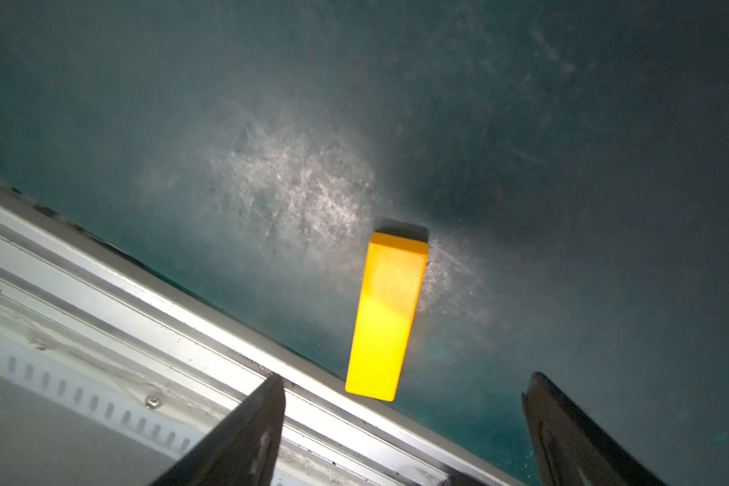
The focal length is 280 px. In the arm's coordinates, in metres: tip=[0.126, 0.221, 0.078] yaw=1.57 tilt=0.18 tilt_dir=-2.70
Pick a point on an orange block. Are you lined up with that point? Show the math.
Orange block: pixel (390, 318)
Where the gripper would land: (406, 309)
Gap right in the image ≈ -0.008 m
Gap up in the image ≈ -0.006 m
Image right, in the arm's axes = (cos(yaw), sin(yaw)) = (cos(1.57), sin(1.57)) = (0.001, 1.000)
Image up, in the arm's axes = (-sin(yaw), cos(yaw)) = (-1.000, 0.001)
Move = gap right × image right + gap up × image up = -0.008 × (0.001, 1.000) + (-0.006) × (-1.000, 0.001) = (0.006, -0.008) m
Goal = tip + move = (0.126, 0.221) + (0.006, -0.008) = (0.132, 0.213) m
Length of the move = √(0.006² + (-0.008)²) = 0.010 m
Lined up (within 0.02 m)? 0.010 < 0.02, so yes
